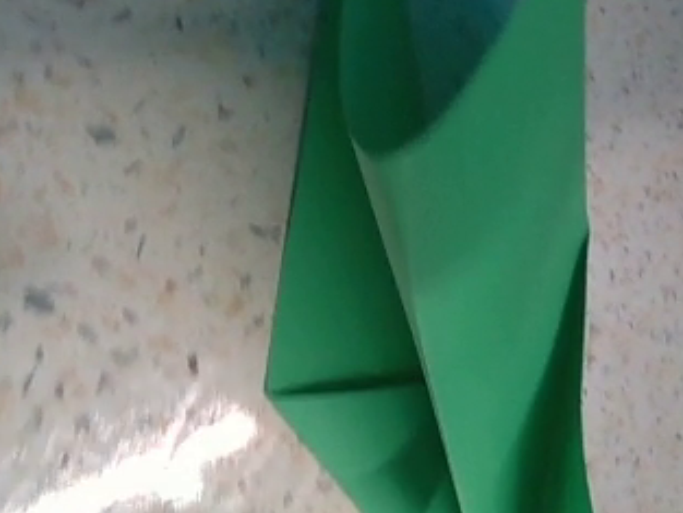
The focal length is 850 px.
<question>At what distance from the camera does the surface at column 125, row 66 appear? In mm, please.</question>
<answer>133 millimeters.</answer>
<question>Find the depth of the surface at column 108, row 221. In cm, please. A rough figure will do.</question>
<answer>14 centimeters.</answer>
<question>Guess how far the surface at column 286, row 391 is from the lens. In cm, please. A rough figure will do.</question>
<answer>16 centimeters.</answer>
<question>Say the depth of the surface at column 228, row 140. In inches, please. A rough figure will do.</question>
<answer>6 inches.</answer>
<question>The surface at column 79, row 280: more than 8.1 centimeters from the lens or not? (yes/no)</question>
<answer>Yes.</answer>
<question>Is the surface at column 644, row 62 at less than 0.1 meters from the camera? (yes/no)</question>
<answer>No.</answer>
